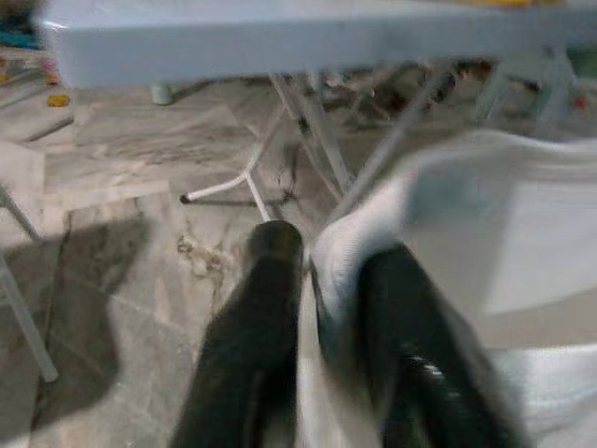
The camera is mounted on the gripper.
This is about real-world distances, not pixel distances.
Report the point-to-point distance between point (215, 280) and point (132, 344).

About 24.8 centimetres.

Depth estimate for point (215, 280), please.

About 100.5 centimetres.

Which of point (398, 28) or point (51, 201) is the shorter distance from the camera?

Point (398, 28).

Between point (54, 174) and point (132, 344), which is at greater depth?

Point (54, 174).

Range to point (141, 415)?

About 77.2 centimetres.

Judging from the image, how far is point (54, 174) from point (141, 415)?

About 87.9 centimetres.

